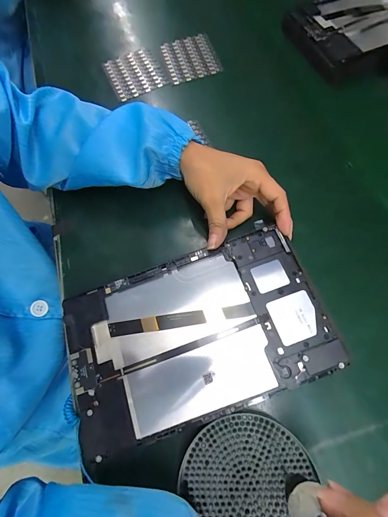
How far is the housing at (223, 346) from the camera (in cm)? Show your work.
Edge pixels: (72, 391), (312, 291)
Actual span ≈ 25.0 cm
Span in pixels = √((312 - 72)² + (391 - 291)²) = 260 px
Focal length ≈ 270 px
Depth = focal length × actual span / span in pixels = 270 × 25.0 / 260 = 26.0 cm
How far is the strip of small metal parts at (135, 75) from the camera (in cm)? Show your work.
Edge pixels: (110, 83), (159, 63)
Actual span ≈ 8.6 cm
Span in pixels = √((159 - 110)² + (83 - 63)²) = 53 px
Depth = focal length × actual span / span in pixels = 270 × 8.6 / 53 = 43.8 cm
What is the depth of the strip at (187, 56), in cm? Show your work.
Edge pixels: (165, 65), (215, 51)
Actual span ≈ 8.4 cm
Span in pixels = √((215 - 165)² + (65 - 51)²) = 52 px
Depth = focal length × actual span / span in pixels = 270 × 8.4 / 52 = 43.6 cm
